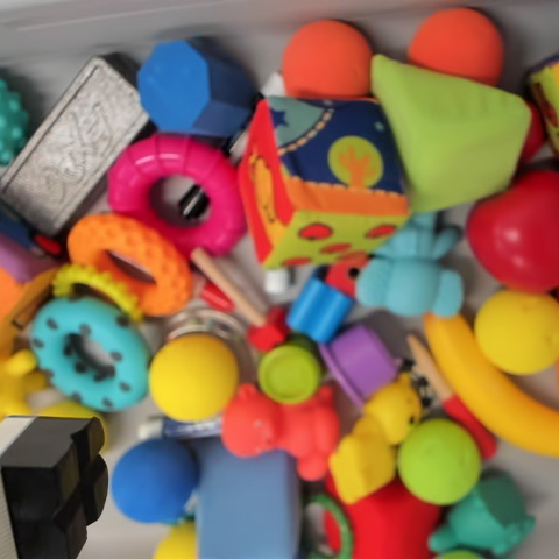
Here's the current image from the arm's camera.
Measured across, the green ball comes to 6 centimeters.
The actual distance between the green ball at (439, 460) and the bin at (35, 35) is close to 38 centimeters.
